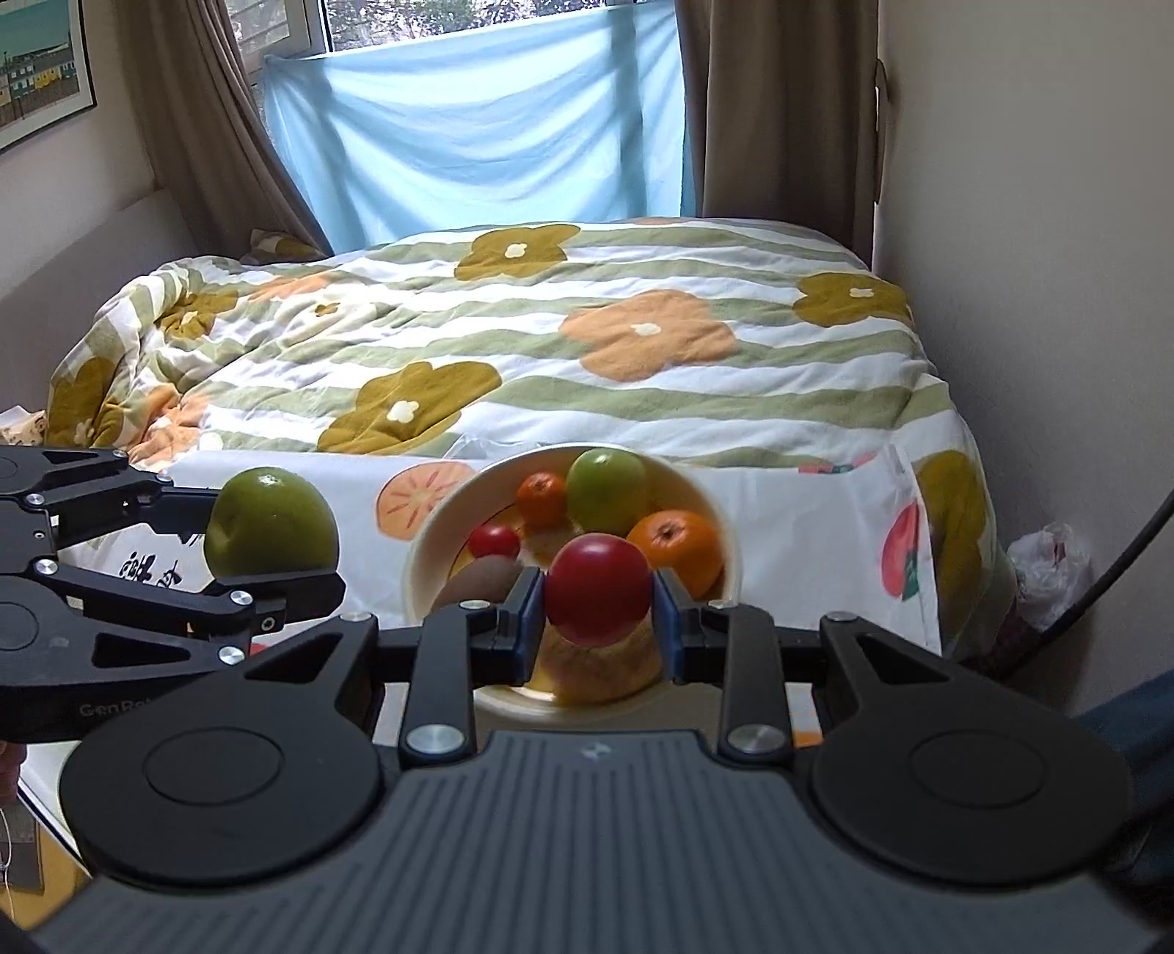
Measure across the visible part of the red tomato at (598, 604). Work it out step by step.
True size: about 2.9 cm
Endpoints: (598, 533), (598, 646)
Size in pixels = 646 - 533 = 113 px
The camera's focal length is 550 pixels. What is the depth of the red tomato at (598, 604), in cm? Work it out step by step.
Distance from the camera = focal length * true size / size in pixels = 550 * 2.9 / 113 = 14.1 cm
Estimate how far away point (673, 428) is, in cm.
71.7
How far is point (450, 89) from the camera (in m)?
1.29
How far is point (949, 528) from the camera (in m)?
0.52
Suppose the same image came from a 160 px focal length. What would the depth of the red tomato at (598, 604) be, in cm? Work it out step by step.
Distance from the camera = focal length * true size / size in pixels = 160 * 2.9 / 113 = 4.1 cm
